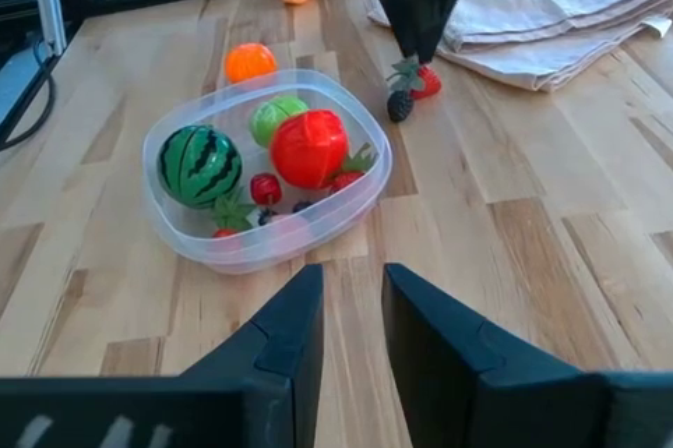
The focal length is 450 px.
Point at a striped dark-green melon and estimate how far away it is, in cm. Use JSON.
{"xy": [200, 161], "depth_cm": 30.4}
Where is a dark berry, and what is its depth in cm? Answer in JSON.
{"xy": [398, 99], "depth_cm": 38.5}
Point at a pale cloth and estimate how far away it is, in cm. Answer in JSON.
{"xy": [528, 36], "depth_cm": 44.1}
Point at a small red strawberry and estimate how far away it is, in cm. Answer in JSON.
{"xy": [429, 77], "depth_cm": 39.6}
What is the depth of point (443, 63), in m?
0.445
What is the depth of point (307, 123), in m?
0.308
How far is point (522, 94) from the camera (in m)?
0.394
